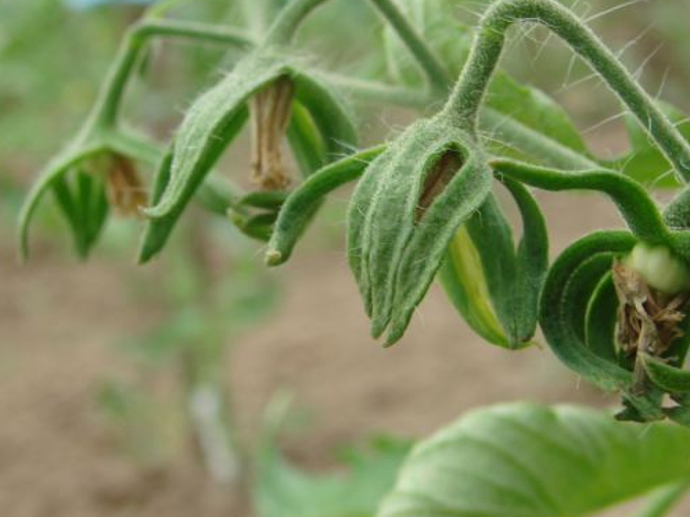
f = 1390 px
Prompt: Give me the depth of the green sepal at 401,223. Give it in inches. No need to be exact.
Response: Looks like 3 in.

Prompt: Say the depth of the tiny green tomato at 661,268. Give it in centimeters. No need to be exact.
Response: Roughly 8 cm.

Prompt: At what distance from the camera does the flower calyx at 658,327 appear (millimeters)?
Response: Its depth is about 80 mm.

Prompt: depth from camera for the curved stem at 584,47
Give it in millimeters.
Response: The depth is 80 mm.

